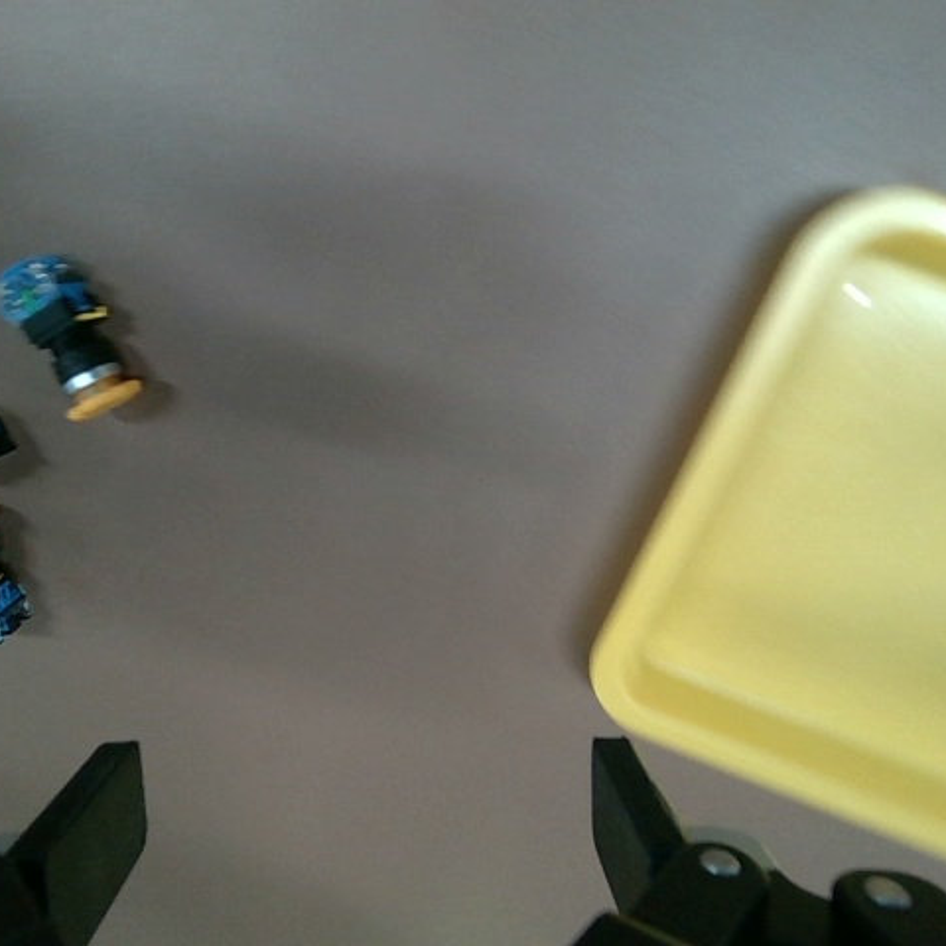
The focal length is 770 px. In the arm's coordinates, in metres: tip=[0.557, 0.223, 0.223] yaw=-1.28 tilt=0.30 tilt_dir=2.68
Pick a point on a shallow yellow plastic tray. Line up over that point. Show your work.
Shallow yellow plastic tray: pixel (822, 629)
Where the gripper would land: (486, 451)
Error right in the picture: about 0.166 m
Error up in the picture: about -0.083 m
Picture right, in the arm's axes = (cos(yaw), sin(yaw)) = (cos(-1.28), sin(-1.28)) = (0.287, -0.958)
Picture up, in the arm's axes = (-sin(yaw), cos(yaw)) = (0.958, 0.287)
Move = error right * picture right + error up * picture up = 0.166 * (0.287, -0.958) + (-0.083) * (0.958, 0.287) = (-0.032, -0.183) m
Goal = tip + move = (0.557, 0.223) + (-0.032, -0.183) = (0.525, 0.040) m
Length of the move = sqrt((-0.032)^2 + (-0.183)^2) = 0.186 m
Lined up before moving (within 0.02 m)? 0.186 >= 0.02, so no
